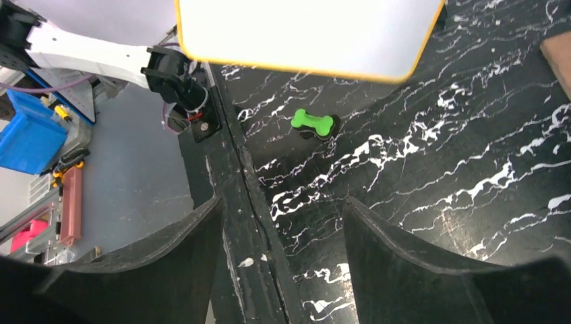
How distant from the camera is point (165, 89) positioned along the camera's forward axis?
565 millimetres

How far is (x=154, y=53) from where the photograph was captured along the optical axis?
1.783ft

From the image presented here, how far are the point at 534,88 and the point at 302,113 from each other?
0.323 metres

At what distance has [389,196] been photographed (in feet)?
1.355

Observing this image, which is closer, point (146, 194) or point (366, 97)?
point (366, 97)

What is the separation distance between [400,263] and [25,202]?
3.539 feet

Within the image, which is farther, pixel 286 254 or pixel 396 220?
pixel 286 254

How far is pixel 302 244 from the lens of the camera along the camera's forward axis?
0.445 m

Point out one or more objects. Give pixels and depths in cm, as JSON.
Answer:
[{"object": "whiteboard", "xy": [303, 30], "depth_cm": 40.1}, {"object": "eraser", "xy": [314, 123], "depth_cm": 48.6}]

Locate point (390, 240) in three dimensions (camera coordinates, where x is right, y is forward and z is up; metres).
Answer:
(0.032, 0.088, -0.024)

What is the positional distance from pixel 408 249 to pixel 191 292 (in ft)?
0.230

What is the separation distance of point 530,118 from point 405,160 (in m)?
0.159

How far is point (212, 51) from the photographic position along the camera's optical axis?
41.7 centimetres

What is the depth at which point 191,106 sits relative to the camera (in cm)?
62.6

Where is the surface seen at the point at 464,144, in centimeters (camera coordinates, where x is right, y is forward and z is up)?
(24.3, 39.4, 2.3)

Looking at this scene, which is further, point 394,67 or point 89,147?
point 89,147

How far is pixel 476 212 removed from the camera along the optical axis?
1.181ft

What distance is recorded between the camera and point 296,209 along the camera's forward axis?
0.470m
